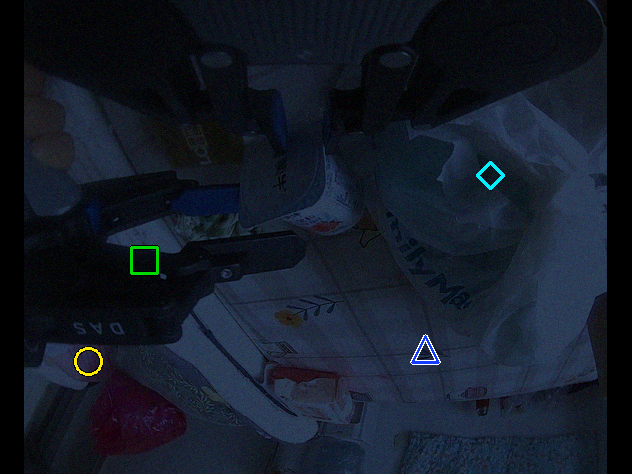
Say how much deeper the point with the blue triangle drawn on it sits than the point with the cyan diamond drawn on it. 9.3 inches
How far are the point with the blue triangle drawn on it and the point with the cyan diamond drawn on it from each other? 11.8 inches
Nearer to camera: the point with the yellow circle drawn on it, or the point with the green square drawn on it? the point with the green square drawn on it
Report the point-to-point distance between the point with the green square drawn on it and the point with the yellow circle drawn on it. 32.4 inches
